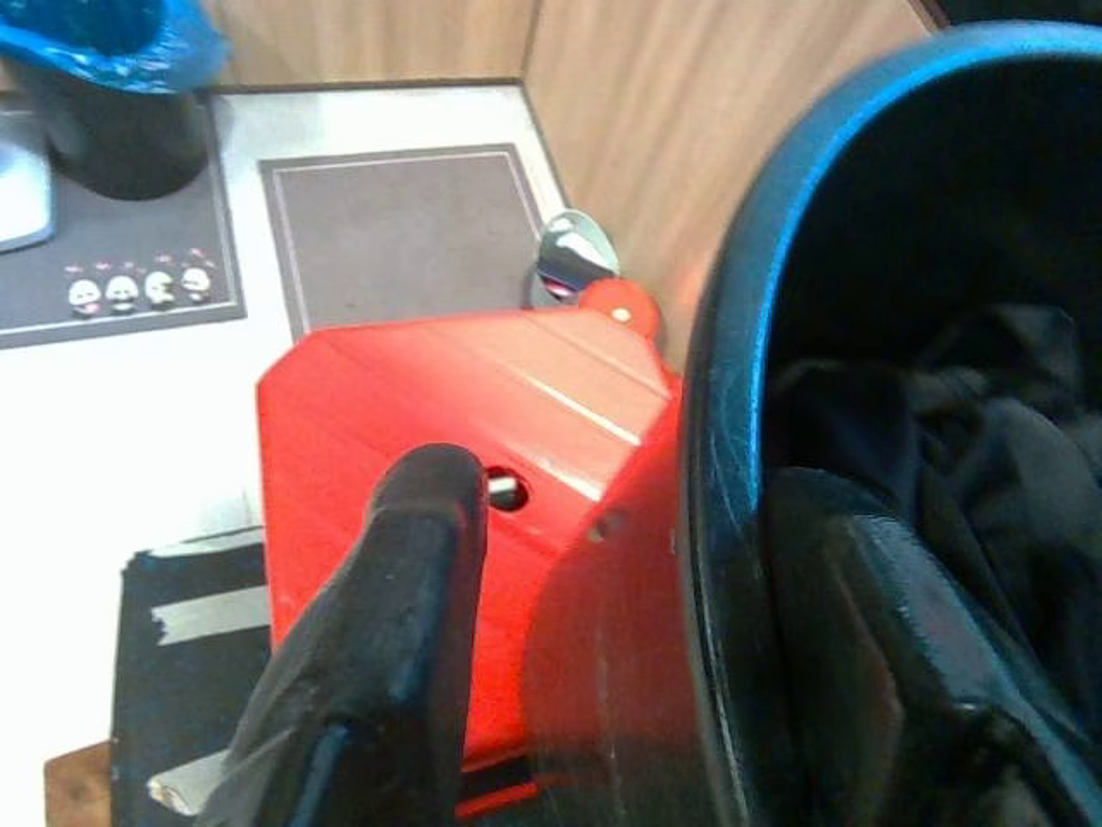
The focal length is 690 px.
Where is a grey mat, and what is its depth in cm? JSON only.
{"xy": [405, 233], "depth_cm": 109.6}
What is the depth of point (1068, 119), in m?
0.178
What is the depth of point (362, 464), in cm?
42.5
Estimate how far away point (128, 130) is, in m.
0.923
